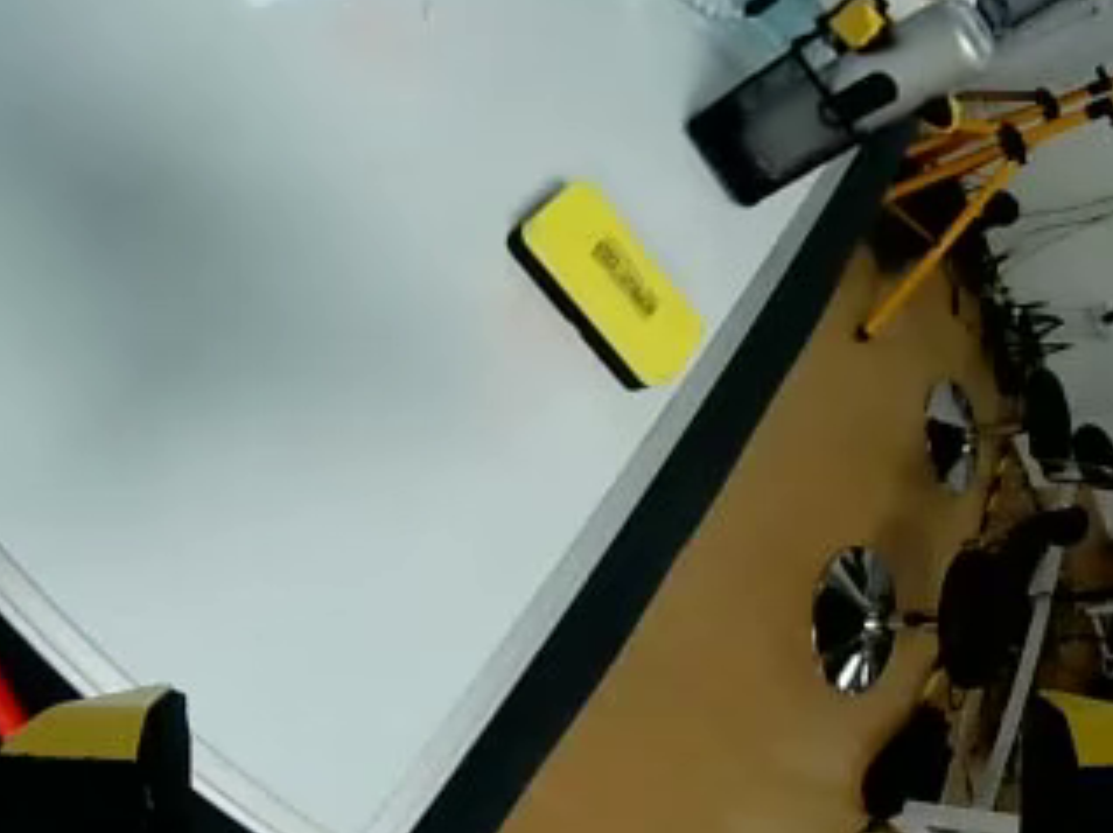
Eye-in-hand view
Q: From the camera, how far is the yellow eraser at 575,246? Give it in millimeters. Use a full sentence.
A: From the lens, the yellow eraser at 575,246 is about 361 millimeters away.
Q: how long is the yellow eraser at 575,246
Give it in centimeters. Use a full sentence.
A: Lengthwise, the yellow eraser at 575,246 comes in at around 10.9 centimeters.
